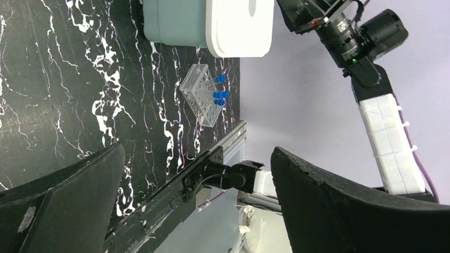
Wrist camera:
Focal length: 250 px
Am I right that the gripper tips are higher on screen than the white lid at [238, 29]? no
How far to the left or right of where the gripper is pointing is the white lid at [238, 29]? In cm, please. 6.0 right
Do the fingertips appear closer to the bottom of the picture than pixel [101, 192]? no
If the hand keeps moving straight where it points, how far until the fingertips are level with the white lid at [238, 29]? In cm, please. 24.7
